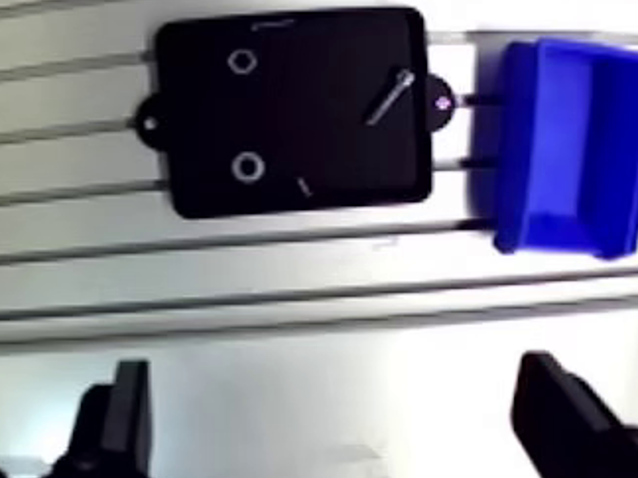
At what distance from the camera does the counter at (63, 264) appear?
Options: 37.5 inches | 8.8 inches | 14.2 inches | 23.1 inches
23.1 inches
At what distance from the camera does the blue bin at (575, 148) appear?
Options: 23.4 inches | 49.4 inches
23.4 inches
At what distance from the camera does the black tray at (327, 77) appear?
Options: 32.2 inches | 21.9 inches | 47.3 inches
21.9 inches
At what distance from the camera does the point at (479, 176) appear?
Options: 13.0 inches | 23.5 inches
23.5 inches
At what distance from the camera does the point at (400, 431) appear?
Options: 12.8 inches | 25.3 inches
25.3 inches
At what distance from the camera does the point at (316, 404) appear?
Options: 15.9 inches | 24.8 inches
24.8 inches
